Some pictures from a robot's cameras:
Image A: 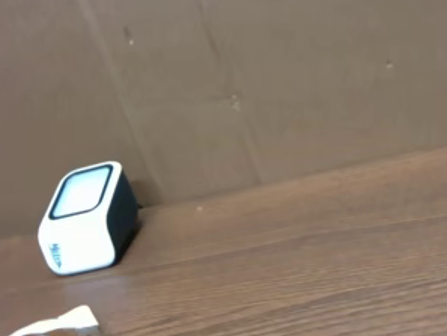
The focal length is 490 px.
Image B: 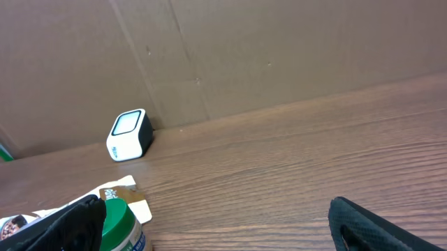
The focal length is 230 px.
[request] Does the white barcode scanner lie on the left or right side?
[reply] Left.
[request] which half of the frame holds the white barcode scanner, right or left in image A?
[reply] Left.
